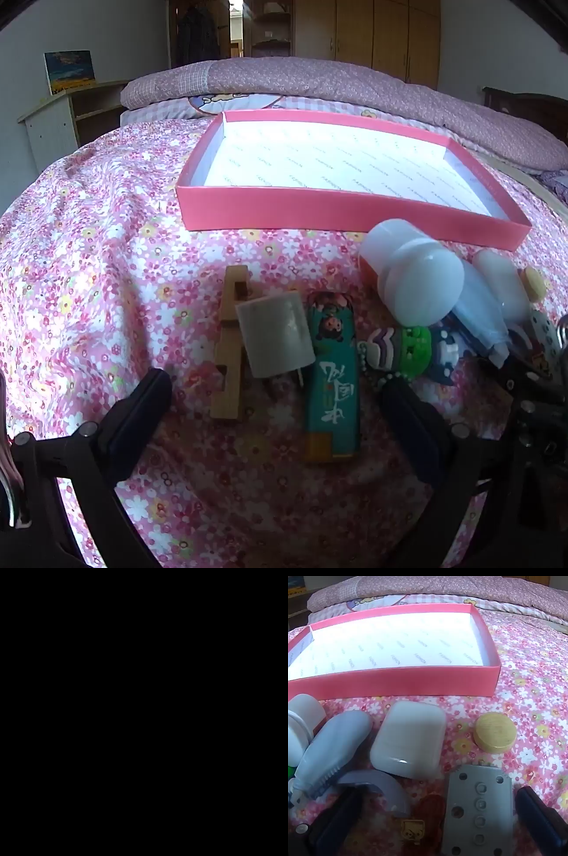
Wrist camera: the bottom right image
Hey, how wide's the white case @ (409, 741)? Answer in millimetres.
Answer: 40 mm
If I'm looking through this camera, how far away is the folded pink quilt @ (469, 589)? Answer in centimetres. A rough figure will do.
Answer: 57 cm
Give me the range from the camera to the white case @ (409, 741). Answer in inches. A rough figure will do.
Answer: 4 in
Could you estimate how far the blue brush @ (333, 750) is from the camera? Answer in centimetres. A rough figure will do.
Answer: 10 cm
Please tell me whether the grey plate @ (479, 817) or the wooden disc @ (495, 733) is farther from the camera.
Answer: the wooden disc
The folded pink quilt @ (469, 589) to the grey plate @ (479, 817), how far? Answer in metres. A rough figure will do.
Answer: 0.79 m
